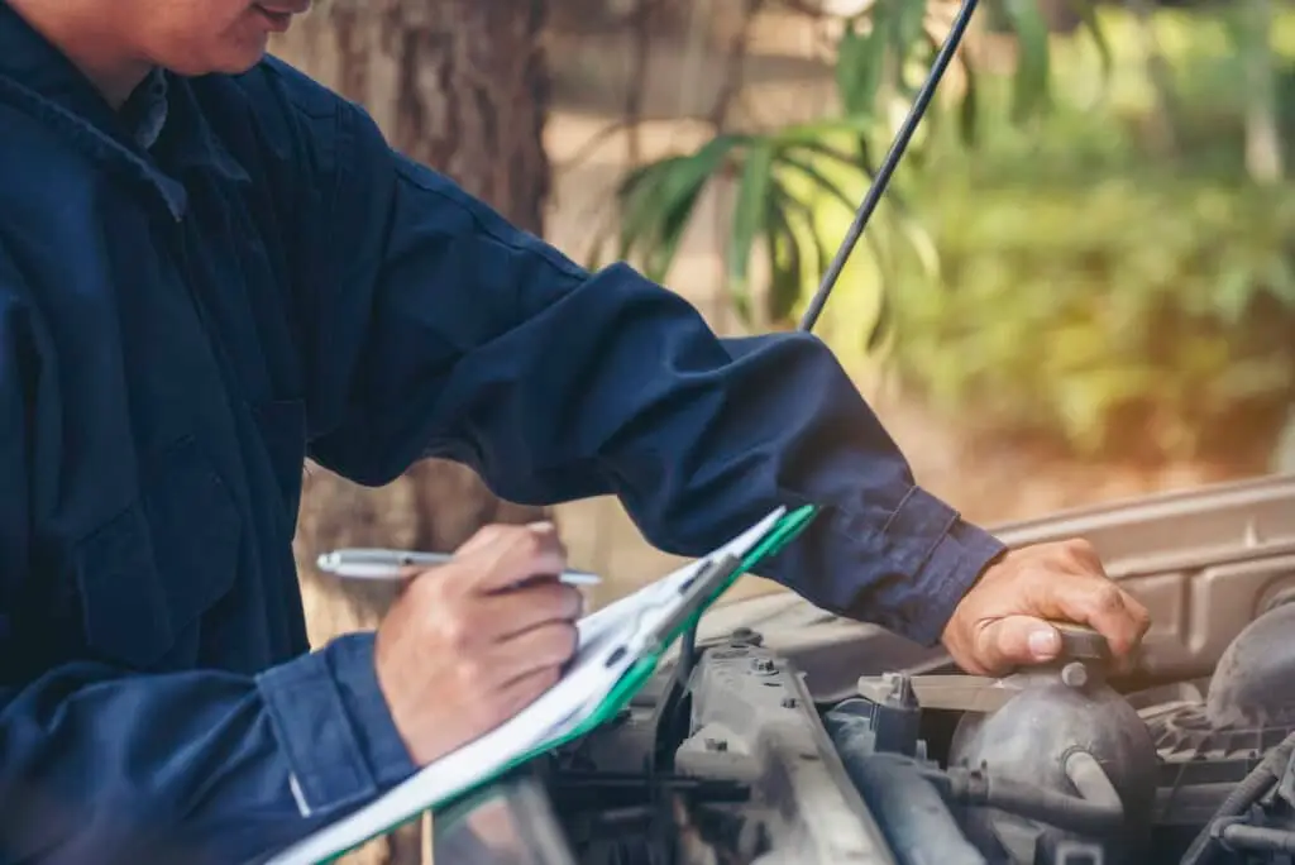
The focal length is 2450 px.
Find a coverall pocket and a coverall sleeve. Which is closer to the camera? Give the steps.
Coverall pocket: pixel (161, 564), depth ≈ 131.0 cm
Coverall sleeve: pixel (597, 392), depth ≈ 156.3 cm
Compare the depths: 131.0 < 156.3
Answer: coverall pocket
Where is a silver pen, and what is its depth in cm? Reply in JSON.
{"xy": [405, 560], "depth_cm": 120.6}
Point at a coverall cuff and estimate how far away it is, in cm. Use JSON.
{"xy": [335, 725], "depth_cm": 118.6}
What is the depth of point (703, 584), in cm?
117.4
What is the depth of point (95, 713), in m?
1.180
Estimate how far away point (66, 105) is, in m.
1.309
